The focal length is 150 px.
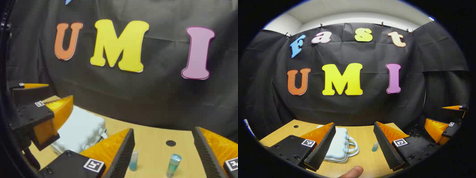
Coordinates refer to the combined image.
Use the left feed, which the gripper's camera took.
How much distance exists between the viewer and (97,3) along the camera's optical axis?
2.563ft

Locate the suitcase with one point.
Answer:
[80,131]

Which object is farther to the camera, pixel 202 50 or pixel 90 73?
pixel 90 73

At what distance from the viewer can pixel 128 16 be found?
731mm

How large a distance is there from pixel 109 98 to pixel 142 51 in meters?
0.373

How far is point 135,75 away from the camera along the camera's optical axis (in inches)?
31.54

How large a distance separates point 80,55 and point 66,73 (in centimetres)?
19.8

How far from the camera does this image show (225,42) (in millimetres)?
590

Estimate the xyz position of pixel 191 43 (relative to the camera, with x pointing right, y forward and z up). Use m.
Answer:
(0.359, 0.645, 0.265)

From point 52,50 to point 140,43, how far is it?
71.3 centimetres

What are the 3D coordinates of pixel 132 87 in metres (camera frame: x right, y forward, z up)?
(0.075, 0.830, 0.008)

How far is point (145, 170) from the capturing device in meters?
0.528

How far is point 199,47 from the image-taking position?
2.083 ft

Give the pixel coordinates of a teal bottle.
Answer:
[173,165]

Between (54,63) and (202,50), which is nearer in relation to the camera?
(202,50)

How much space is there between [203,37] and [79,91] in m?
0.859

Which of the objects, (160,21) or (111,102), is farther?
(111,102)

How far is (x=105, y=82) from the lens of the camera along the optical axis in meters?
0.878

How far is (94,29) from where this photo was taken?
0.839 metres
